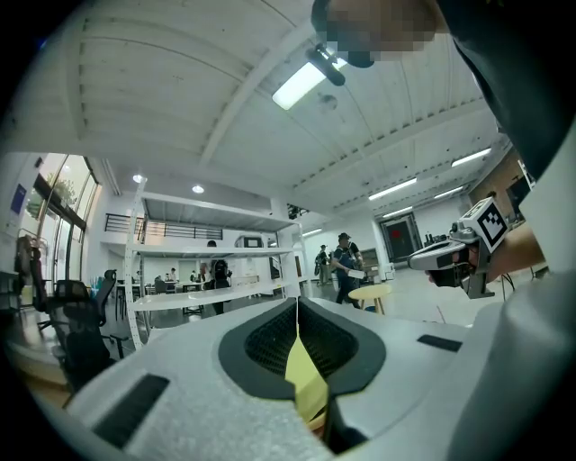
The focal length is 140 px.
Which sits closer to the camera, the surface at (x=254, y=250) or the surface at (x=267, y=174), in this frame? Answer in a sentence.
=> Looking at the surface at (x=254, y=250) and the surface at (x=267, y=174), what sits nearer the lens is the surface at (x=254, y=250).
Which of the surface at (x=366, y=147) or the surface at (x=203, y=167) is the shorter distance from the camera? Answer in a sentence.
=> Depth-wise, of the surface at (x=366, y=147) and the surface at (x=203, y=167), the nearer is the surface at (x=203, y=167).
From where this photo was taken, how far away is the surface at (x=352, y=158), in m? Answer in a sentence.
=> In this image, the depth of the surface at (x=352, y=158) is roughly 2.15 metres.
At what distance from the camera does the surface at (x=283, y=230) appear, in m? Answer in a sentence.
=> The distance between the camera and the surface at (x=283, y=230) comes out to 2.50 metres.
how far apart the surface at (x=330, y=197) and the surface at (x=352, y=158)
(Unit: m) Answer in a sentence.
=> The 3D distance between the surface at (x=330, y=197) and the surface at (x=352, y=158) comes to 1.69 metres.
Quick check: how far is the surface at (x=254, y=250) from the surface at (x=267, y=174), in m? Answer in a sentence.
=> The surface at (x=267, y=174) lies at a distance from the surface at (x=254, y=250) of about 1.68 metres.
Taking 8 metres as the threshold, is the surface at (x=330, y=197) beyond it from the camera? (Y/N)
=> N
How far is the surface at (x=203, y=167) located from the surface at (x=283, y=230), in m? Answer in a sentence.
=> distance from the surface at (x=203, y=167) to the surface at (x=283, y=230) is roughly 1.69 metres
